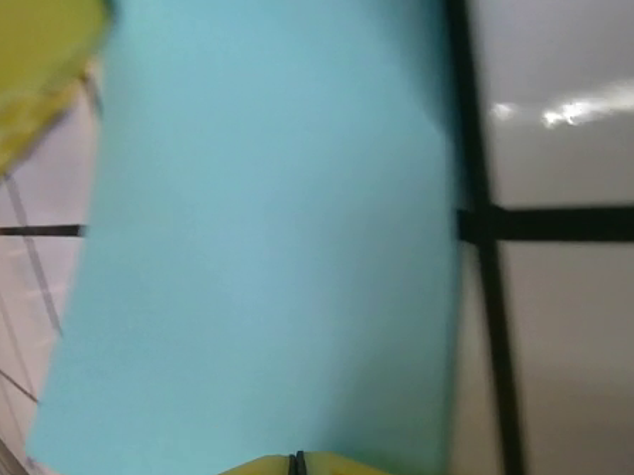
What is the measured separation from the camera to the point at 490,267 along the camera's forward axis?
0.07 meters

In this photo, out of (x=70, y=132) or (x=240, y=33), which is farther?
(x=70, y=132)

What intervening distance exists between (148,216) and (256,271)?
0.04 meters

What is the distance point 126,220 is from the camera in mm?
141

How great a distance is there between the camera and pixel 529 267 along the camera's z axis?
0.211 ft

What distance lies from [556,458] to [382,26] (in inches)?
2.24

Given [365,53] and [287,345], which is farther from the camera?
[287,345]

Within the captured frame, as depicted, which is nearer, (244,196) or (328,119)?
(328,119)

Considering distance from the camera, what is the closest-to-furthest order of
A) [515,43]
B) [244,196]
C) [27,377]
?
[515,43] → [244,196] → [27,377]

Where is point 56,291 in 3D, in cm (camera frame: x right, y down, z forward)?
(-10.0, 2.1, 20.8)

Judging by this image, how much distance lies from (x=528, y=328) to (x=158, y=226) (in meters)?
0.09

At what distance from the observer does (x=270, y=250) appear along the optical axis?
0.327 ft

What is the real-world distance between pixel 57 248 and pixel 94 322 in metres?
0.03

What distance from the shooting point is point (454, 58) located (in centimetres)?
6.4

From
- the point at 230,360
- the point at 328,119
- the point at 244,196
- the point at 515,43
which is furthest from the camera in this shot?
the point at 230,360

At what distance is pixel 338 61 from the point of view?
0.08 m

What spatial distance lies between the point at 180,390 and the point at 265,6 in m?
0.10

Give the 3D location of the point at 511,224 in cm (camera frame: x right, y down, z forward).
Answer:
(2.2, -0.1, 6.5)

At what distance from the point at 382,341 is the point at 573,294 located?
0.03 meters

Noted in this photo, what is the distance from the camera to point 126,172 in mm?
133

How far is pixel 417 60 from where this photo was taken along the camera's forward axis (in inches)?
2.67

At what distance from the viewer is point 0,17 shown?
0.10 meters

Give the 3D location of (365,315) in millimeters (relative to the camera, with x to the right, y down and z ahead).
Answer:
(7, 12, 86)
